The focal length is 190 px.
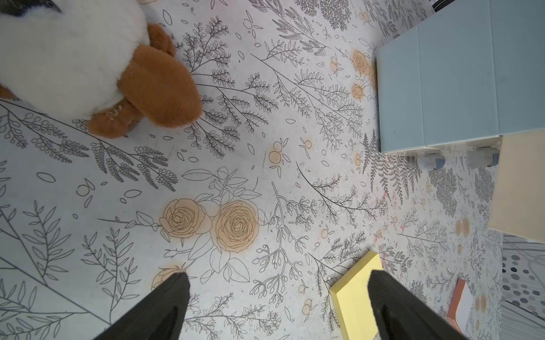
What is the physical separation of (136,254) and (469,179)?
0.575 meters

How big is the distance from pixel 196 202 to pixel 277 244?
0.260 feet

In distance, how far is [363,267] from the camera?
214mm

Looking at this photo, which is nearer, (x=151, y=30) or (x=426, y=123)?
(x=151, y=30)

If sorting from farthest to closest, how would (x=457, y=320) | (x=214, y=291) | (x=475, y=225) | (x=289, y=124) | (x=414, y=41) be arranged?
(x=475, y=225)
(x=457, y=320)
(x=414, y=41)
(x=289, y=124)
(x=214, y=291)

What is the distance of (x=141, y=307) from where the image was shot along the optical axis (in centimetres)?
6.9

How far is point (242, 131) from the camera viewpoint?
164 millimetres

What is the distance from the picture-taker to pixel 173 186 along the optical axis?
0.444 feet

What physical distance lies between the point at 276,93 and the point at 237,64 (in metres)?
0.042

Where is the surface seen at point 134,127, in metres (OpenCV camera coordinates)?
(-0.093, -0.027, 0.126)

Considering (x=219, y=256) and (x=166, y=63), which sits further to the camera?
(x=219, y=256)

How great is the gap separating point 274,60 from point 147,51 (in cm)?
11.0

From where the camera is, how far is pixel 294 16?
0.199 metres

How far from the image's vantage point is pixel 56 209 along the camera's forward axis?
0.107 meters

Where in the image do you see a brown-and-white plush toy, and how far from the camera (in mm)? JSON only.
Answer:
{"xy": [88, 59], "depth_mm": 91}

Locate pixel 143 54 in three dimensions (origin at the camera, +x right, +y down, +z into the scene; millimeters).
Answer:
(-74, -61, 107)

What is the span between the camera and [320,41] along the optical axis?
0.216 meters

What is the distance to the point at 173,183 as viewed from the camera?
5.34 inches
